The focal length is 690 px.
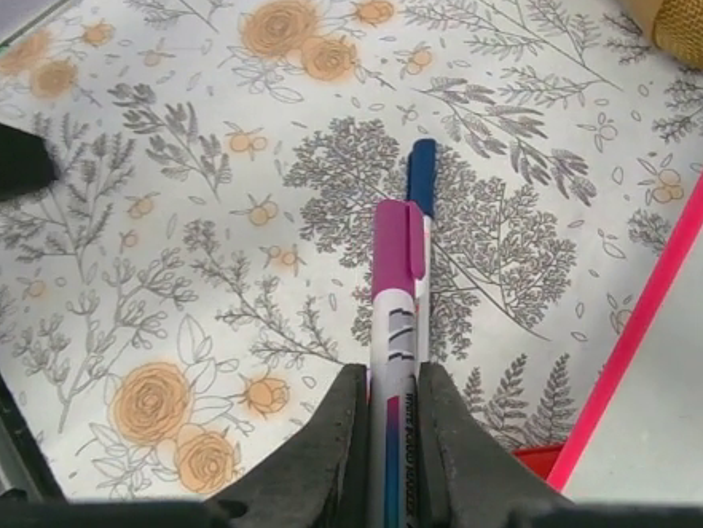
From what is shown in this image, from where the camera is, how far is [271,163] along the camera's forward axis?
0.364 m

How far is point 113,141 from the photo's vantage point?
0.395m

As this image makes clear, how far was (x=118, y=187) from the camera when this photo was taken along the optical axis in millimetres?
381

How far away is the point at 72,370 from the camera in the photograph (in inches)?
13.39

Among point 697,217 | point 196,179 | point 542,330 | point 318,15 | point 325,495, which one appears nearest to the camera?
point 325,495

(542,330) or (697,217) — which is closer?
(697,217)

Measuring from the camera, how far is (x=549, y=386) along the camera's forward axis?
11.13 inches

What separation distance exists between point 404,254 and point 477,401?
13.1 cm

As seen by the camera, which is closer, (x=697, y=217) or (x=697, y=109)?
(x=697, y=217)

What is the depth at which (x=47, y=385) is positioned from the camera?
1.117 ft

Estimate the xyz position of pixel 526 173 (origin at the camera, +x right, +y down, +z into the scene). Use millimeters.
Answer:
(84, -43, 327)

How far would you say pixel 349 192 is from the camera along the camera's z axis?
1.134ft

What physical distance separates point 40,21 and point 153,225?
0.194 m

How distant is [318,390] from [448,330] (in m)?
0.064

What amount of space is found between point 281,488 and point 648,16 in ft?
1.013

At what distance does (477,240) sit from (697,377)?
5.86 inches

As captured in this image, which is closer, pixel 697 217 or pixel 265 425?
pixel 697 217

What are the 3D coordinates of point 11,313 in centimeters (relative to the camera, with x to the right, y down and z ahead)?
(-17.3, 2.6, 36.3)

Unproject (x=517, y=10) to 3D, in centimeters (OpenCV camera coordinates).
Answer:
(8.9, -13.5, 36.9)

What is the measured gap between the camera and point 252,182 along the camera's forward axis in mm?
362

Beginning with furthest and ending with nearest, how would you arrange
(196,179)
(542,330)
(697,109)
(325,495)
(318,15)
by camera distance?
(318,15)
(196,179)
(697,109)
(542,330)
(325,495)

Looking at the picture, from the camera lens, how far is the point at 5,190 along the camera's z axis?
0.612ft

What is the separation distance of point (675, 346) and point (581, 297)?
0.377 feet
